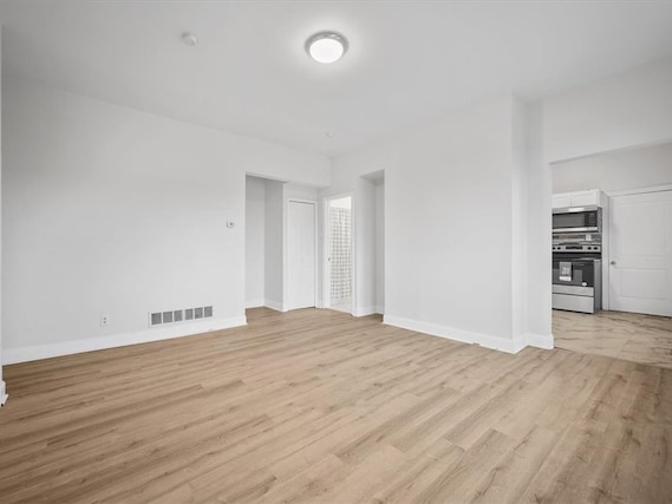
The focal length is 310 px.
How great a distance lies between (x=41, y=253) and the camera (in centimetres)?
309

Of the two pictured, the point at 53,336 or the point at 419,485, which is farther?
the point at 53,336

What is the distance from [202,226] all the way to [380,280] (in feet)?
10.4

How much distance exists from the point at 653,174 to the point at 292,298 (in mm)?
6726

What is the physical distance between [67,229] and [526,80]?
16.9 ft

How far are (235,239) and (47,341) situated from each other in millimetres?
2421

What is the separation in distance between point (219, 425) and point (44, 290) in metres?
2.68

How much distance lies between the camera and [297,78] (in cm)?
313

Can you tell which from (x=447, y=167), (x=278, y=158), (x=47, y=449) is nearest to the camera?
(x=47, y=449)

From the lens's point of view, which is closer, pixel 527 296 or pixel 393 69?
pixel 393 69

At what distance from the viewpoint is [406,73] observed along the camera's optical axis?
10.1 feet

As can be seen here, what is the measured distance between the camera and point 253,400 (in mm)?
2302

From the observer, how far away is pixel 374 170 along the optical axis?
5.00 meters

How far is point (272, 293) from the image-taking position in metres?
6.03

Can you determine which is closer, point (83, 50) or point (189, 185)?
point (83, 50)

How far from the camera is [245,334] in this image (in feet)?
13.5

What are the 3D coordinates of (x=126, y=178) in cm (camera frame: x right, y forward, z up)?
(-257, 362, 90)

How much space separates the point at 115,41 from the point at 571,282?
734cm

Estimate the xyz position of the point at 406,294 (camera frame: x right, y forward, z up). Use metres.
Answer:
(1.02, 4.54, -0.62)

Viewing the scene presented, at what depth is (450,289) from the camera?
13.2 feet

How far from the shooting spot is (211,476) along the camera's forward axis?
1.52 metres

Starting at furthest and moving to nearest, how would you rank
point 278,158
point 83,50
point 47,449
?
1. point 278,158
2. point 83,50
3. point 47,449

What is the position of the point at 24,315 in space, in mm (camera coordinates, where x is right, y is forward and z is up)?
(-3213, 2994, -653)
